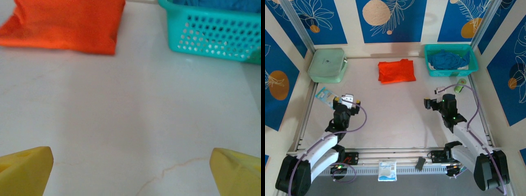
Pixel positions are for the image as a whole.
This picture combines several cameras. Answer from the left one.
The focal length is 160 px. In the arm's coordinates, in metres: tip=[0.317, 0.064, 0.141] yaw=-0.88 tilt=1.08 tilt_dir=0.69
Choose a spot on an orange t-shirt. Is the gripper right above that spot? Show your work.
Orange t-shirt: at (65, 25)
Where the gripper would land: (129, 183)
Error right in the image ≈ -0.137 m
Error up in the image ≈ 0.283 m
Image right, in the arm's axes = (cos(yaw), sin(yaw)) = (cos(-0.88), sin(-0.88)) = (0.637, -0.771)
Image up, in the arm's axes = (-sin(yaw), cos(yaw)) = (0.771, 0.637)
Move = error right × image right + error up × image up = -0.137 × (0.637, -0.771) + 0.283 × (0.771, 0.637) = (0.131, 0.286) m
Target = tip + move = (0.317, 0.064) + (0.131, 0.286) = (0.448, 0.350) m
Distance to move = √(0.131² + 0.286²) = 0.315 m
Lined up (within 0.02 m)? 0.315 ≥ 0.02, so no
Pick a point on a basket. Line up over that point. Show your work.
Basket: at (212, 34)
Where the gripper would land: (129, 183)
Error right in the image ≈ 0.134 m
Error up in the image ≈ 0.212 m
Image right, in the arm's axes = (cos(yaw), sin(yaw)) = (cos(-0.88), sin(-0.88)) = (0.637, -0.771)
Image up, in the arm's axes = (-sin(yaw), cos(yaw)) = (0.771, 0.637)
Move = error right × image right + error up × image up = 0.134 × (0.637, -0.771) + 0.212 × (0.771, 0.637) = (0.249, 0.032) m
Target = tip + move = (0.317, 0.064) + (0.249, 0.032) = (0.566, 0.096) m
Distance to move = √(0.249² + 0.032²) = 0.251 m
Lined up before moving (within 0.02 m)? 0.251 ≥ 0.02, so no
